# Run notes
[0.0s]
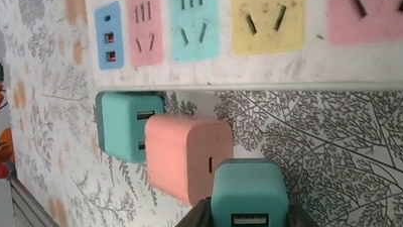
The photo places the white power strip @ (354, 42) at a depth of 10.4 cm.
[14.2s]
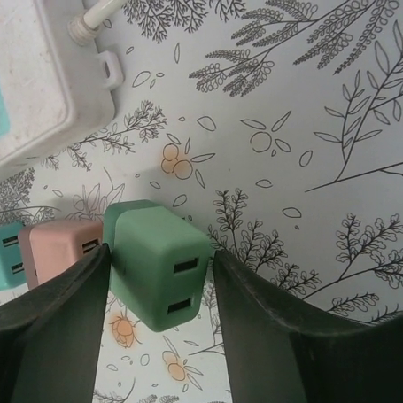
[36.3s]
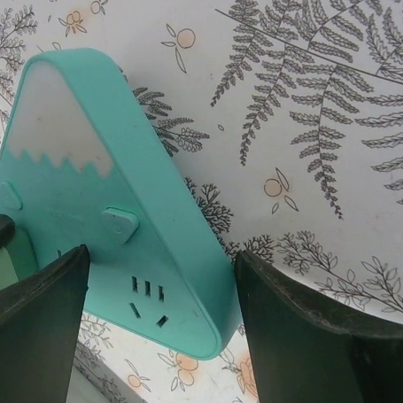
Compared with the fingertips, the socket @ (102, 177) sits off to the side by 2.1 cm left.
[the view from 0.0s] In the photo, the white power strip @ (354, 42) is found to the right of the gripper.
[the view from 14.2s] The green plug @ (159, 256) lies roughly 2.7 cm from the fingertips.
